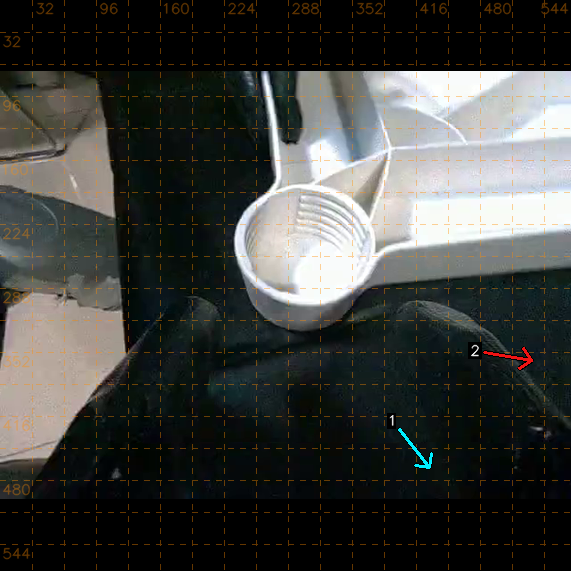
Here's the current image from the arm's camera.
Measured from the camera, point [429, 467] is 13.1 centimetres away.
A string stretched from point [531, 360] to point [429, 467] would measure 6.7 centimetres.
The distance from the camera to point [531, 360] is 15.1 centimetres.
